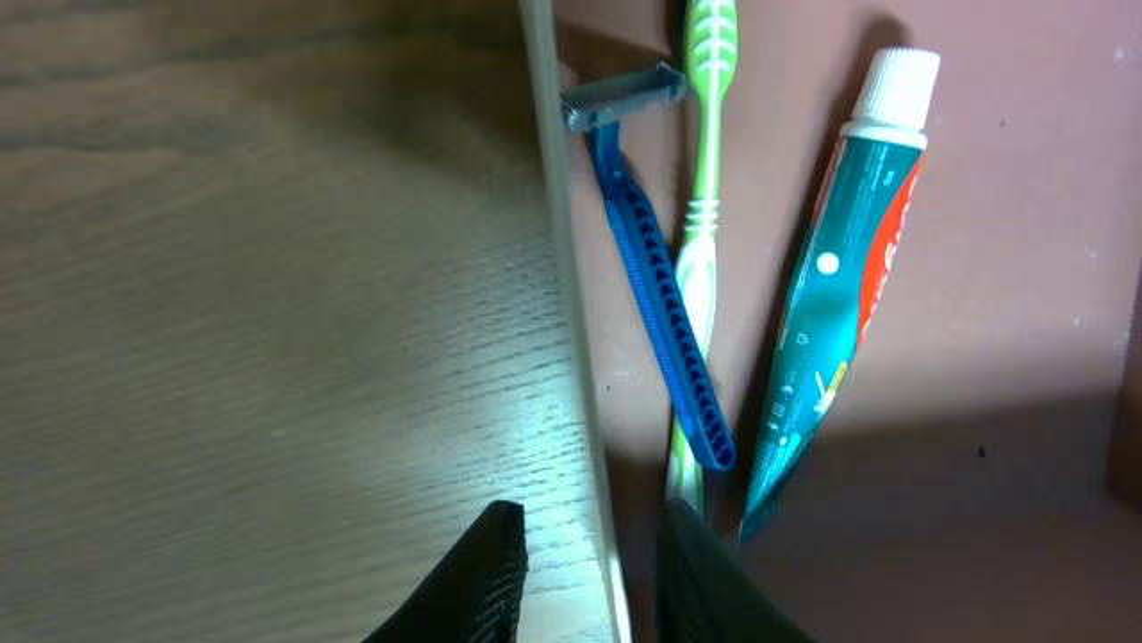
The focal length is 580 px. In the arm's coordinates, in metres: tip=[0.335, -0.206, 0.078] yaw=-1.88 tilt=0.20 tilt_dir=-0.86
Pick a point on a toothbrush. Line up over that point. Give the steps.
Toothbrush: at (711, 61)
Where the gripper would land: (544, 350)
Gap right in the picture ≈ 0.040 m
Gap up in the picture ≈ 0.081 m
Picture right, in the arm's axes = (cos(yaw), sin(yaw)) = (cos(-1.88), sin(-1.88)) = (-0.304, -0.953)
Picture up, in the arm's axes = (-sin(yaw), cos(yaw)) = (0.953, -0.304)
Move = gap right × picture right + gap up × picture up = 0.040 × (-0.304, -0.953) + 0.081 × (0.953, -0.304) = (0.065, -0.063) m
Goal = tip + move = (0.335, -0.206) + (0.065, -0.063) = (0.400, -0.269) m
Length of the move = √(0.065² + (-0.063)²) = 0.091 m
Lined up already (within 0.02 m)? 0.091 ≥ 0.02, so no
